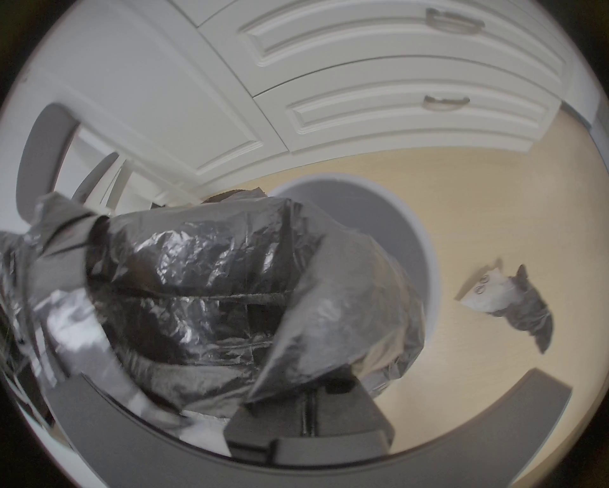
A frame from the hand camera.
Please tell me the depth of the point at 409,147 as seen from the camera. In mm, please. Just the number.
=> 373
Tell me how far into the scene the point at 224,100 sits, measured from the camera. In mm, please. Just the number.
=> 260
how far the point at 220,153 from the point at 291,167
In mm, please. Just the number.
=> 228
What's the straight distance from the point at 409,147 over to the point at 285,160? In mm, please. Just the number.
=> 365
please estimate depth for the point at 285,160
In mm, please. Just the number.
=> 470
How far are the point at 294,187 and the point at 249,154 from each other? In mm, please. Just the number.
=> 355
